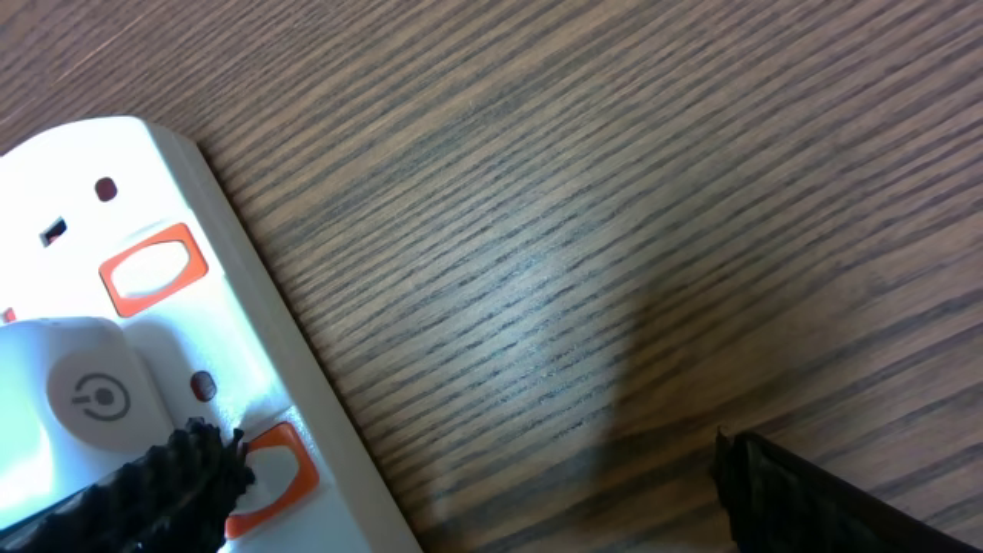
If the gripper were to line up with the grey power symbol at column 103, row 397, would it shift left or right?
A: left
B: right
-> A
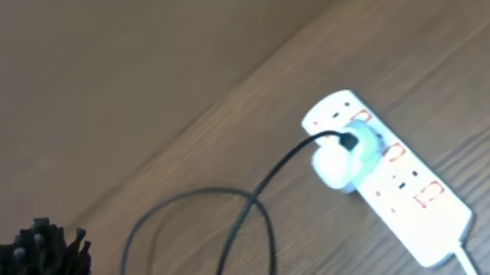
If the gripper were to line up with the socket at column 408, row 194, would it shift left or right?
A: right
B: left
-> A
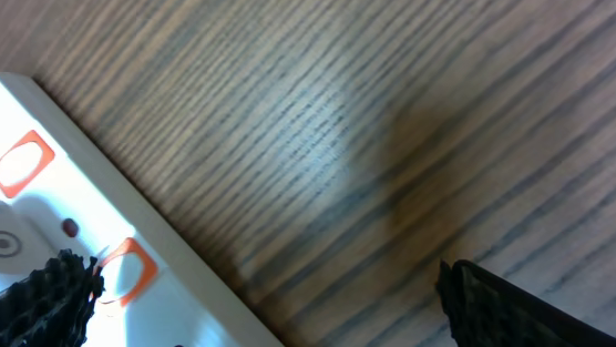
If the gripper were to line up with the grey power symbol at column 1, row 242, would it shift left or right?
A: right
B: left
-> B
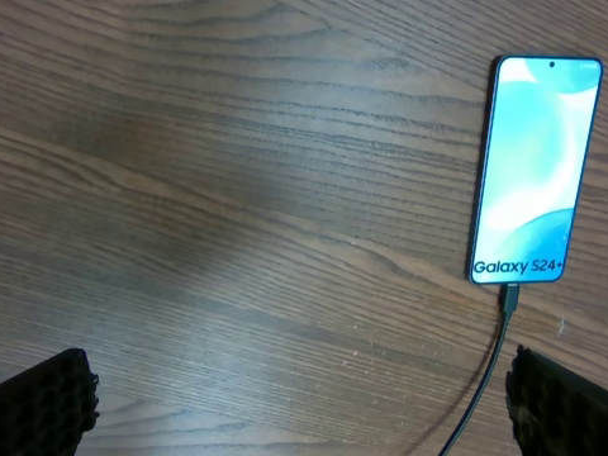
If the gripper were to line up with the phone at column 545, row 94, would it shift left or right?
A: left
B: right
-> B
